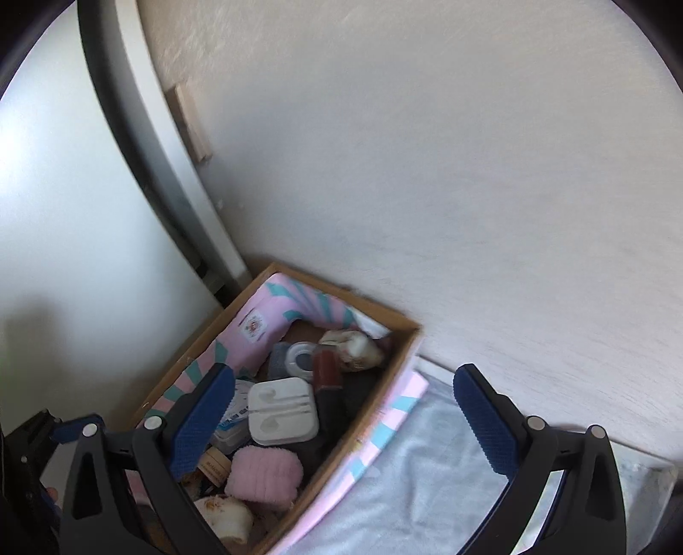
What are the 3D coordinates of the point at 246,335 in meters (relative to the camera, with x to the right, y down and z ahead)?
(-0.110, 0.059, 0.293)

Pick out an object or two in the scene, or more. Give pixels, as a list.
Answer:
- dark red case [327,369]

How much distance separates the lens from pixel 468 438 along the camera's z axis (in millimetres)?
221

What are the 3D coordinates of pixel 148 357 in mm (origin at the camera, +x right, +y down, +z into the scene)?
(-241, 91, 257)

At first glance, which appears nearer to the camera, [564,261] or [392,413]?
[564,261]

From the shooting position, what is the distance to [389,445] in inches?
9.26

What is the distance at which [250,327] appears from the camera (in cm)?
29.4

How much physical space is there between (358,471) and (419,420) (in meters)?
0.084

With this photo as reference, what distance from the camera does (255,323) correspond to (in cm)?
30.0

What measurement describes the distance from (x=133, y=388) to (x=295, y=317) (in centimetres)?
24.8

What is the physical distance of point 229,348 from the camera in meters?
0.278

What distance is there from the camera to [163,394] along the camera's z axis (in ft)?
0.717

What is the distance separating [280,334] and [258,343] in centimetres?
3.3

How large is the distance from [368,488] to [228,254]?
315 mm

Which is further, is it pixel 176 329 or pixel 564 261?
pixel 176 329

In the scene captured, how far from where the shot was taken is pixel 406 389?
25.9 cm

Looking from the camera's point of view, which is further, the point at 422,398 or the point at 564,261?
the point at 422,398

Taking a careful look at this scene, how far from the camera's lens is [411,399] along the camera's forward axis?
257 mm
